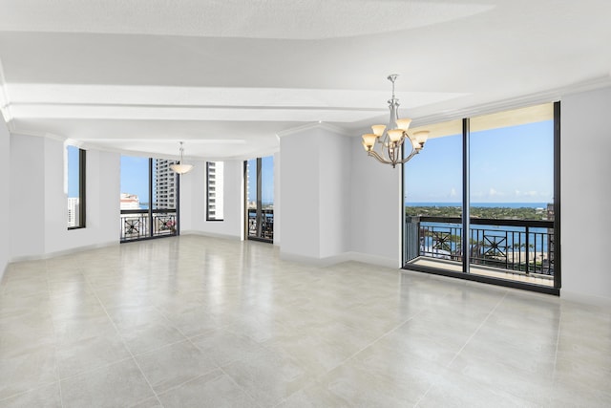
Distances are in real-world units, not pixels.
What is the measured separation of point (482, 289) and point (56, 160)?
318 inches

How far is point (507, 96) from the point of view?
11.7ft

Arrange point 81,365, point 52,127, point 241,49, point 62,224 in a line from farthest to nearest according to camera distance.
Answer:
1. point 62,224
2. point 52,127
3. point 241,49
4. point 81,365

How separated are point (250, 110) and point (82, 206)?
5.47m

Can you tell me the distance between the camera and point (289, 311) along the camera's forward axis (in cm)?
292

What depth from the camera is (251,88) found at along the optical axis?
330 cm

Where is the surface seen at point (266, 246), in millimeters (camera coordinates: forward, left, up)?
(7086, 1003, -1114)

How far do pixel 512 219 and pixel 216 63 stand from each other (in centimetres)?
513

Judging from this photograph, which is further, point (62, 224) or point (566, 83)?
point (62, 224)

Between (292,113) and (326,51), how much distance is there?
1.83 meters

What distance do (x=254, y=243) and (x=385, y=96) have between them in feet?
17.8

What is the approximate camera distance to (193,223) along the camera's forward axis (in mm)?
9016

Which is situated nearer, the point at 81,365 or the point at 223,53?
the point at 81,365

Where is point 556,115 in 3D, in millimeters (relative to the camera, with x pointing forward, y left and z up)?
(3484, -3197, 1133)

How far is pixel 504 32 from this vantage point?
2184 millimetres

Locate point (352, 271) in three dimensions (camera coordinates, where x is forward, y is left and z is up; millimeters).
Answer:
(4660, -806, -1156)

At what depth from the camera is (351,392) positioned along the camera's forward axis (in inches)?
66.3

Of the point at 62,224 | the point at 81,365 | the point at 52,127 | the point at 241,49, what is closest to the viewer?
the point at 81,365

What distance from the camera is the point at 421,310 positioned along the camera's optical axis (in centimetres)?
301

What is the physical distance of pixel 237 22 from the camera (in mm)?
2055

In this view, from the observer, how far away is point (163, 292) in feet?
11.4

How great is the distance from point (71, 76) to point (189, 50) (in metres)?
1.51

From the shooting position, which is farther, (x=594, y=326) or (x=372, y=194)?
(x=372, y=194)
